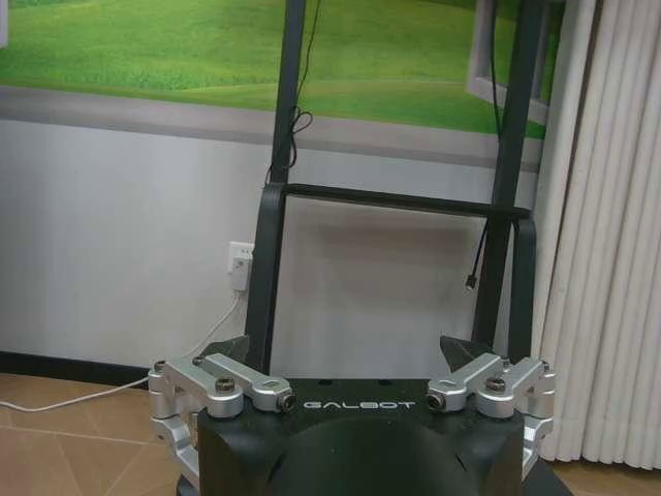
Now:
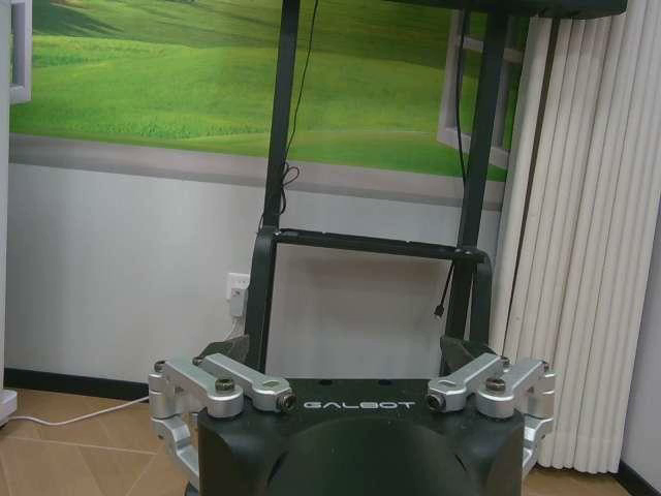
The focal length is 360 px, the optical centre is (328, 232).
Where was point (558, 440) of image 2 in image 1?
[606, 431]
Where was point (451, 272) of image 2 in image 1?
[484, 236]
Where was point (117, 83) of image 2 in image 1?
[105, 26]
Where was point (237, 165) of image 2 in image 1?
[240, 120]
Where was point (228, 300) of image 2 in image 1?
[230, 272]
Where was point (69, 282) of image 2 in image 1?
[52, 253]
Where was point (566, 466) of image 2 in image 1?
[616, 460]
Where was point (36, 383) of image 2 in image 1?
[14, 367]
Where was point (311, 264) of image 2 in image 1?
[323, 231]
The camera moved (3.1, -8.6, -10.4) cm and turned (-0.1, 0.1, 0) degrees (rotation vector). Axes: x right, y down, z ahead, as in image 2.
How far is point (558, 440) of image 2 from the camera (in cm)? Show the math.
Same point in image 1: (606, 431)
Lens distortion: small
With the camera's turn undone = (606, 431) rotated by (0.1, -0.1, 0) degrees = (605, 430)
Parallax in x = 605 − 558 = 47 px
Pixels from centre = 605 − 328 = 277 px
Depth = (focal length × move right − pixels from centre × move ahead) / parallax = (360 × 3.1 − 277 × (-10.4)) / 47 = (1116 − (-2880.8)) / 47 = 3996.8 / 47 = 85.0 cm
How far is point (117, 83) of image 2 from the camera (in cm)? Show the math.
Same point in image 1: (105, 26)
Lens distortion: small
With the camera's turn undone = (105, 26) rotated by (0.1, -0.1, 0) degrees = (104, 25)
Parallax in y = 25 − 83 = -58 px
Pixels from centre = 25 − 232 = -207 px
Depth = (focal length × move down − pixels from centre × move ahead) / parallax = (360 × (-8.6) − (-207) × (-10.4)) / (-58) = (-3096 − 2152.8) / (-58) = -5248.8 / (-58) = 90.5 cm
